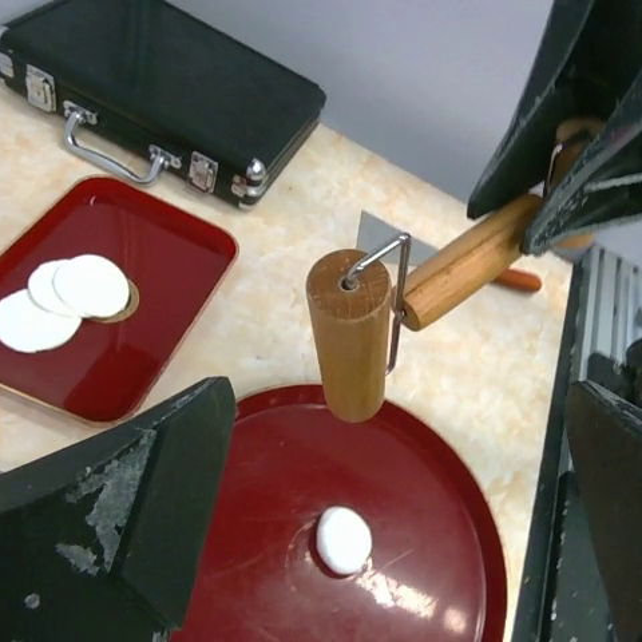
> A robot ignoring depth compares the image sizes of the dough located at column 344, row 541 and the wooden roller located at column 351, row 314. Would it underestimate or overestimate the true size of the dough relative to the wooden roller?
Underestimate.
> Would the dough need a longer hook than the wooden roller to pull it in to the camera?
Yes.
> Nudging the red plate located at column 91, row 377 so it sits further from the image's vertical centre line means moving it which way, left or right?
Left.
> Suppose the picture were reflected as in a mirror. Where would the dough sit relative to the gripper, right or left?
Right.
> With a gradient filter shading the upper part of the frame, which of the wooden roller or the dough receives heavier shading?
The wooden roller.
